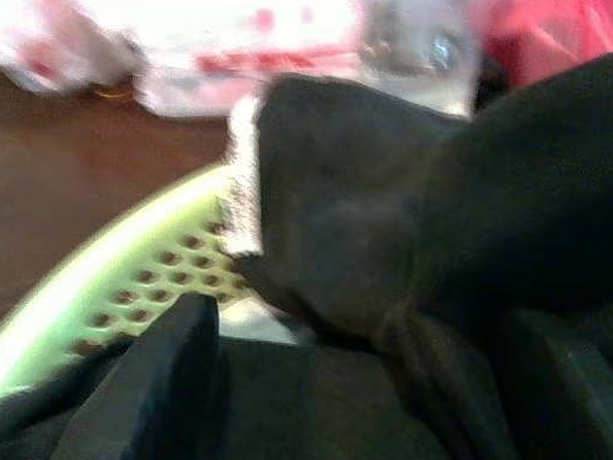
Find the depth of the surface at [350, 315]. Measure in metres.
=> About 0.14 m.
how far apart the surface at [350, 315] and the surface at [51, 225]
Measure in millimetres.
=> About 278 mm.
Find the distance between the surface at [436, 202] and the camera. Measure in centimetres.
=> About 11 cm.
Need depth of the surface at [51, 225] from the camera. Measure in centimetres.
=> About 34 cm.
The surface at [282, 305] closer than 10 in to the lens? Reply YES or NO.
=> YES.
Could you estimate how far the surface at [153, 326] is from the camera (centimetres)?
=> About 9 cm.
